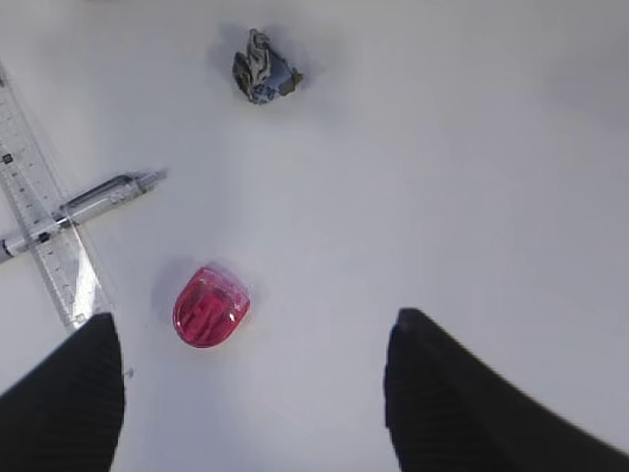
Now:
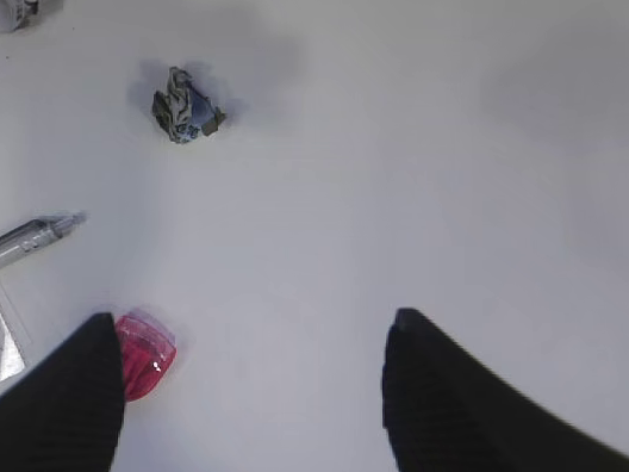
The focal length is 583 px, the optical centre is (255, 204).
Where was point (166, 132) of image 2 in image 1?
[244, 93]
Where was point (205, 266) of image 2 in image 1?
[278, 223]
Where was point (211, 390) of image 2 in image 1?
[282, 342]
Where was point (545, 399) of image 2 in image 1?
[620, 368]
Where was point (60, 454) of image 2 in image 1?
on the gripper
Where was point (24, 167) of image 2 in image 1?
[112, 125]
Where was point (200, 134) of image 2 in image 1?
[277, 94]
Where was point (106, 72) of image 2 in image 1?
[189, 35]
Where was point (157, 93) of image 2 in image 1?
[238, 54]
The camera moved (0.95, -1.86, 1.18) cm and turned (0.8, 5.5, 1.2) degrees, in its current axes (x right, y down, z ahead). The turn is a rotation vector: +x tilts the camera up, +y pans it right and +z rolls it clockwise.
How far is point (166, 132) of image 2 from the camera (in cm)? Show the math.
Match in image 1: (244, 93)
Lens distortion: small
With the camera's turn undone = (244, 93) rotated by (-0.8, -5.5, -1.2) degrees = (186, 102)
Disparity in y = 102 - 132 = -30 px
Pixels from centre = 102 - 204 = -102 px
Depth = (focal length * move down - pixels from centre * move ahead) / disparity = (583 * (-1.86) - (-102) * 1.18) / (-30) = (-1084.38 - (-120.36)) / (-30) = -964.02 / (-30) = 32.1 cm
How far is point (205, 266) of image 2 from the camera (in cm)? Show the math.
Match in image 1: (278, 223)
Lens distortion: small
With the camera's turn undone = (278, 223) rotated by (-0.8, -5.5, -1.2) degrees = (222, 231)
Disparity in y = 231 - 266 = -35 px
Pixels from centre = 231 - 204 = 27 px
Depth = (focal length * move down - pixels from centre * move ahead) / disparity = (583 * (-1.86) - 27 * 1.18) / (-35) = (-1084.38 - 31.86) / (-35) = -1116.24 / (-35) = 31.9 cm
